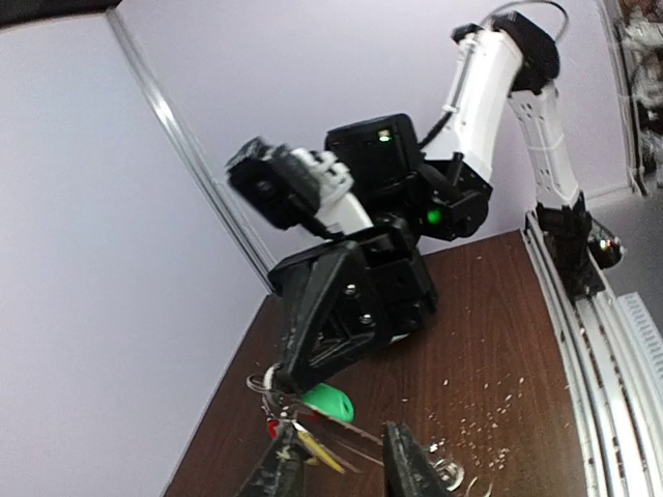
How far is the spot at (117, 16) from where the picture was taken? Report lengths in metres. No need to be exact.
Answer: Maybe 0.63 metres.
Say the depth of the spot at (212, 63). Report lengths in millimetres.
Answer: Roughly 688 millimetres from the viewpoint.
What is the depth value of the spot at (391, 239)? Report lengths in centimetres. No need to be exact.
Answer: Looks like 20 centimetres.
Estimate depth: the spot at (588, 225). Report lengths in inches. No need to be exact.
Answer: It's roughly 18 inches from the lens.
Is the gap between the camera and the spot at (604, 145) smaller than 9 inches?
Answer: No.
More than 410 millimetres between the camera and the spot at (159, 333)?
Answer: Yes.
